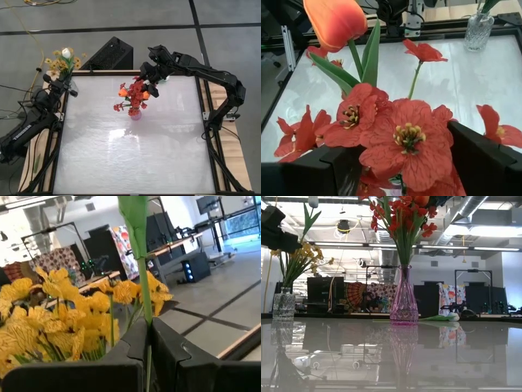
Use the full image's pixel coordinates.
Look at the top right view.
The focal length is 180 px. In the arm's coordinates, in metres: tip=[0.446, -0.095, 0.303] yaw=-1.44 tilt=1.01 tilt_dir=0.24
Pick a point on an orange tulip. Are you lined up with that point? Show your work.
Orange tulip: pixel (335, 21)
Spot straight below the gripper: (408, 129)
Offset right in the picture ≈ -0.038 m
Offset up in the picture ≈ 0.049 m
Picture right, in the arm's axes = (cos(yaw), sin(yaw)) = (cos(-1.44), sin(-1.44)) = (0.130, -0.991)
Picture up, in the arm's axes = (-sin(yaw), cos(yaw)) = (0.991, 0.130)
Move = offset right * picture right + offset up * picture up = -0.038 * (0.130, -0.991) + 0.049 * (0.991, 0.130) = (0.044, 0.044) m
New position = tip + move = (0.446, -0.095) + (0.044, 0.044) = (0.490, -0.051) m
Length of the move = sqrt(0.044^2 + 0.044^2) = 0.062 m
Lined up (within 0.02 m)? 0.062 >= 0.02, so no
